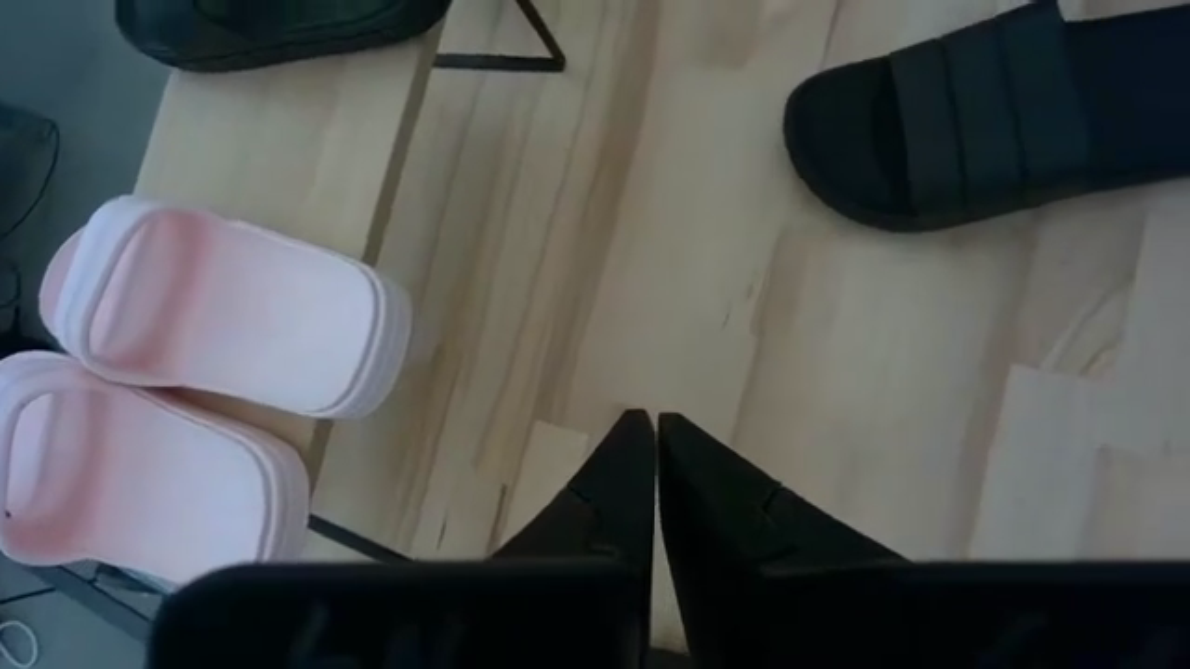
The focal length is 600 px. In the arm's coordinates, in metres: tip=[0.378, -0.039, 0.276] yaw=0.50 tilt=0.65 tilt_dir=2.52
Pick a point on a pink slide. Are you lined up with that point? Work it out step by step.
Pink slide: at (199, 303)
Where the gripper would land, going straight down: (762, 469)
Offset right in the picture ≈ -0.260 m
Offset up in the picture ≈ 0.081 m
Picture right, in the arm's axes = (cos(yaw), sin(yaw)) = (cos(0.50), sin(0.50)) = (0.878, 0.479)
Picture up, in the arm's axes = (-sin(yaw), cos(yaw)) = (-0.479, 0.878)
Move = offset right × picture right + offset up × picture up = -0.260 × (0.878, 0.479) + 0.081 × (-0.479, 0.878) = (-0.267, -0.053) m
Goal = tip + move = (0.378, -0.039) + (-0.267, -0.053) = (0.111, -0.092) m
Length of the move = √((-0.267)² + (-0.053)²) = 0.272 m
Lined up (within 0.02 m)? 0.272 ≥ 0.02, so no
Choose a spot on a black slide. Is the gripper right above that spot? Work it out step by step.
Black slide: at (209, 36)
Where the gripper would land, going straight down: (762, 469)
Offset right in the picture ≈ -0.272 m
Offset up in the picture ≈ 0.235 m
Picture right, in the arm's axes = (cos(yaw), sin(yaw)) = (cos(0.50), sin(0.50)) = (0.878, 0.479)
Picture up, in the arm's axes = (-sin(yaw), cos(yaw)) = (-0.479, 0.878)
Move = offset right × picture right + offset up × picture up = -0.272 × (0.878, 0.479) + 0.235 × (-0.479, 0.878) = (-0.351, 0.076) m
Goal = tip + move = (0.378, -0.039) + (-0.351, 0.076) = (0.027, 0.037) m
Length of the move = √((-0.351)² + 0.076²) = 0.359 m
Lined up (within 0.02 m)? 0.359 ≥ 0.02, so no
